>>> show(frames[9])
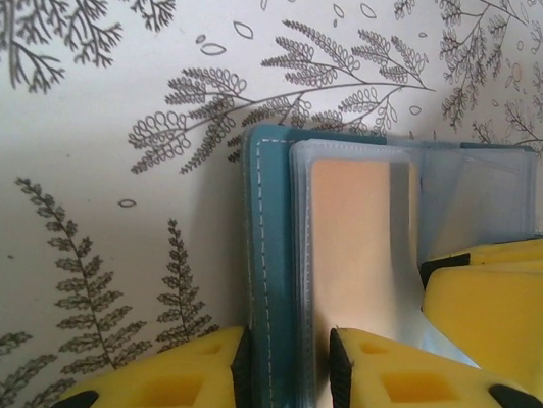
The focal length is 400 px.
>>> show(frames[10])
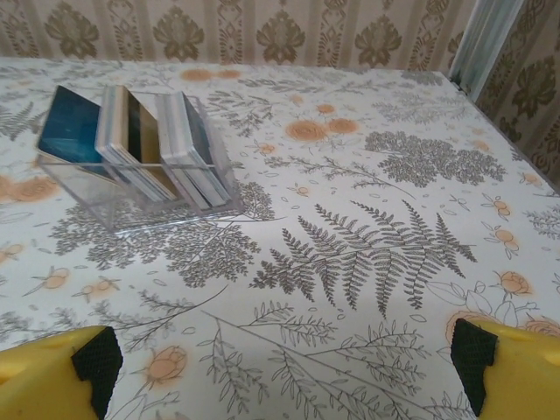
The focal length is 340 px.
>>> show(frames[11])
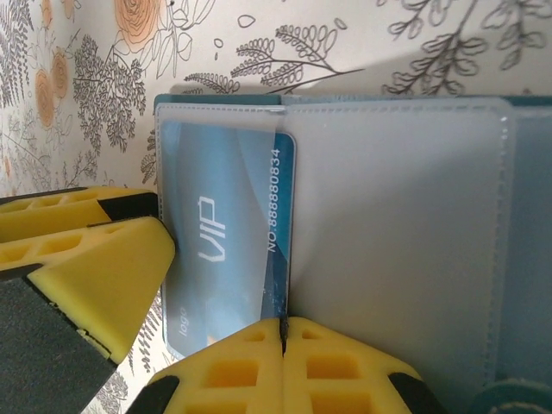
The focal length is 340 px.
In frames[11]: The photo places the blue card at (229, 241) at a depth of 98 millimetres.
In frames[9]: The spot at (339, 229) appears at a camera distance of 99 millimetres.
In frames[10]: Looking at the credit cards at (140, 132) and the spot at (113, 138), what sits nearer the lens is the spot at (113, 138).
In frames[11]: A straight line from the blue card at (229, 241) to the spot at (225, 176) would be 19 millimetres long.
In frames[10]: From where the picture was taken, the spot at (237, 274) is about 218 millimetres away.
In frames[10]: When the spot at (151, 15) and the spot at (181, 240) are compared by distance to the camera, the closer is the spot at (181, 240).
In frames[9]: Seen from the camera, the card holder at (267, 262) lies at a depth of 86 millimetres.
